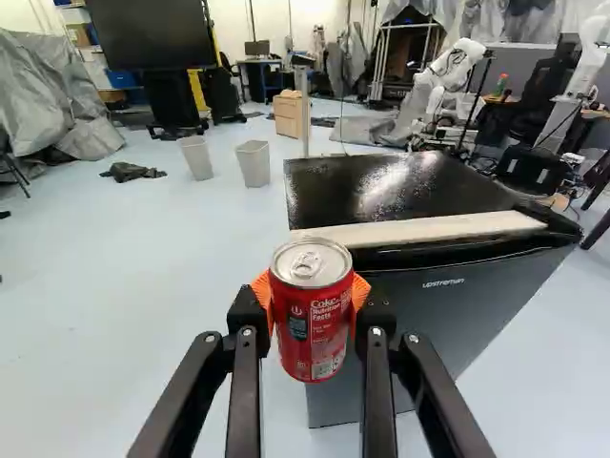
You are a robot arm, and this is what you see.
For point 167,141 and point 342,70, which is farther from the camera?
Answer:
Point 342,70
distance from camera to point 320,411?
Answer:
0.69 meters
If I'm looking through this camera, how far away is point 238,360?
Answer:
0.11 meters
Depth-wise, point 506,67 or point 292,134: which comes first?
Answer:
Point 506,67
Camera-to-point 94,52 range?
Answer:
3.52 meters
